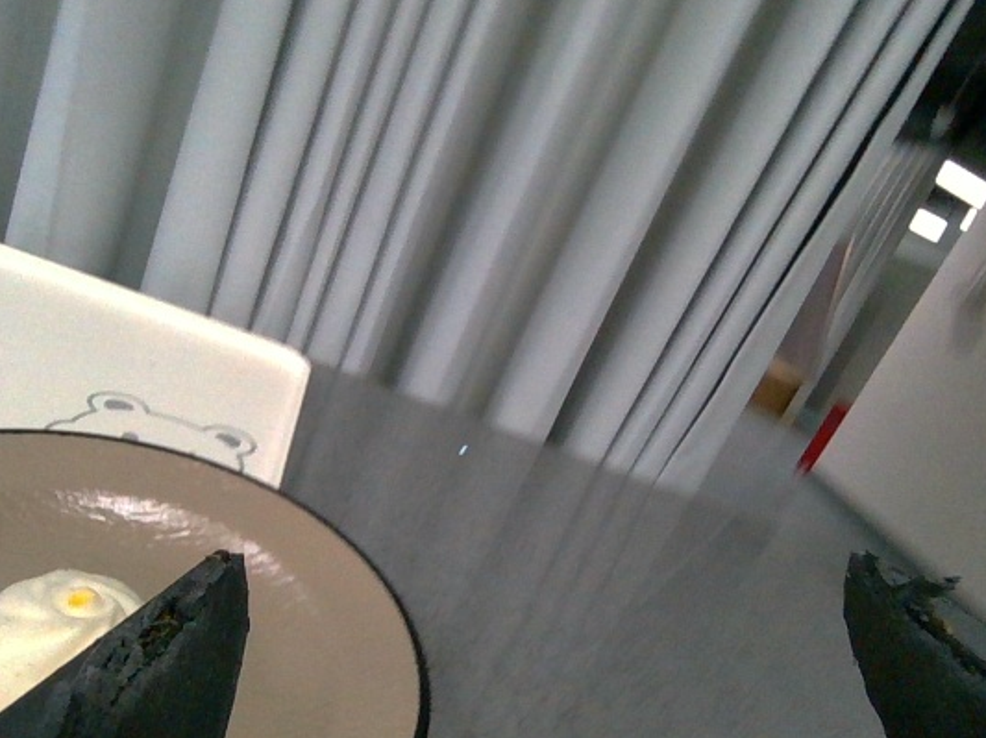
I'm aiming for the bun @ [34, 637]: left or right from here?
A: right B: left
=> B
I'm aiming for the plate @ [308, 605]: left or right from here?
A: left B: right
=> A
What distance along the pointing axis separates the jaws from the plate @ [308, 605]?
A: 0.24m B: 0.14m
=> B
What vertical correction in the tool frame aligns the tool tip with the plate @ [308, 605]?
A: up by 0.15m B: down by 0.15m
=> B
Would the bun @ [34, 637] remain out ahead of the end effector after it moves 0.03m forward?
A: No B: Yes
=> B
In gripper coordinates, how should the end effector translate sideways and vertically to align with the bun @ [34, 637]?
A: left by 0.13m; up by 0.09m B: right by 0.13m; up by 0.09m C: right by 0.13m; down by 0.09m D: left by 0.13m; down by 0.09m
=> D
